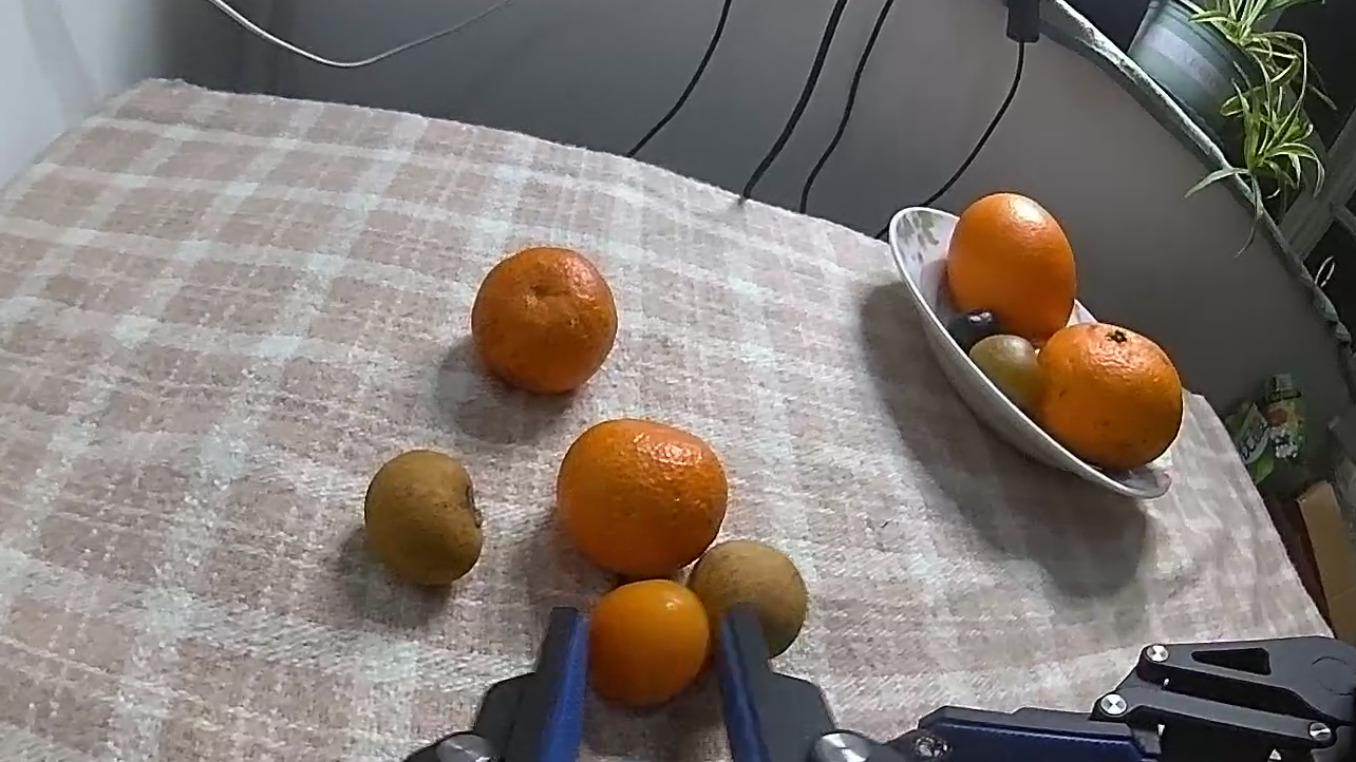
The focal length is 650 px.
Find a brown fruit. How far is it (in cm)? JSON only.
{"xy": [416, 514], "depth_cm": 11.8}
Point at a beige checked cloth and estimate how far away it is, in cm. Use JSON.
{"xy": [106, 599], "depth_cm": 9.5}
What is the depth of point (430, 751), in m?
0.078
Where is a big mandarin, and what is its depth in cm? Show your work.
Position in the image: (640, 490)
Opposite edges: (558, 479), (723, 520)
Apparent size = √((723 - 558)² + (520 - 479)²) = 170 px
Actual size ≈ 3.6 cm
Distance = focal length · actual size / apparent size = 650 · 3.6 / 170 = 13.8 cm
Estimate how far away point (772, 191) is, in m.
0.436
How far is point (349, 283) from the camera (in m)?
0.172
